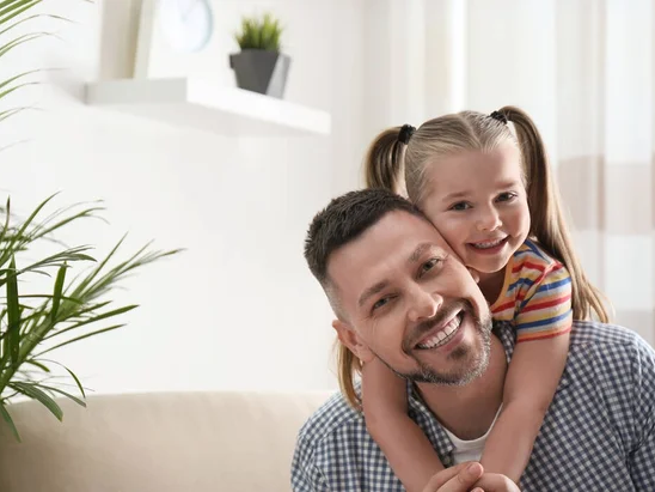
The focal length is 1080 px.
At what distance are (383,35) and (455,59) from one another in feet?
0.93

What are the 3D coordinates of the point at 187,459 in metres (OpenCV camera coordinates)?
(-0.27, 0.41, 2.09)

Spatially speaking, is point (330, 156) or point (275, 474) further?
point (330, 156)

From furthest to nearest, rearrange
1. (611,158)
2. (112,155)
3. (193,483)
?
(611,158) → (112,155) → (193,483)

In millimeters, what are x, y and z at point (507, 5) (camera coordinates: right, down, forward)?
(587, -783, 3516)

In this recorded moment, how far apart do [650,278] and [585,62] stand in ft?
2.30

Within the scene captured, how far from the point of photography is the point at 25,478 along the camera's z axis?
2029 mm

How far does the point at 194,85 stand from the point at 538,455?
139 cm

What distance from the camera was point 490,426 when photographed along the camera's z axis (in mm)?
1722

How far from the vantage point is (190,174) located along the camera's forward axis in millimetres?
3099

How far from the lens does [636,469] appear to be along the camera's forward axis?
167 cm

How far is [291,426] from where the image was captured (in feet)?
7.26

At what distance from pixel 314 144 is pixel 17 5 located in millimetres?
1951

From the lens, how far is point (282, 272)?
11.5ft

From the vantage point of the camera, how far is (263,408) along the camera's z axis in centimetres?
222

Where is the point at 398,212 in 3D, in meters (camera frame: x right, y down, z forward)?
(0.11, -0.05, 1.62)

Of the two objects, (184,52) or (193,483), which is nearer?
(193,483)

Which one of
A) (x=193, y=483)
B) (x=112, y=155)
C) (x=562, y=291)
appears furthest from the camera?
(x=112, y=155)

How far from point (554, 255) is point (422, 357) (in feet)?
1.27

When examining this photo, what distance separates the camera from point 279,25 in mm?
3490

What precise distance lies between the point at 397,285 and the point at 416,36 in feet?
7.47

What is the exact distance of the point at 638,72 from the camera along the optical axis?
3.31 metres

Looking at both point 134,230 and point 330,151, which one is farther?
point 330,151
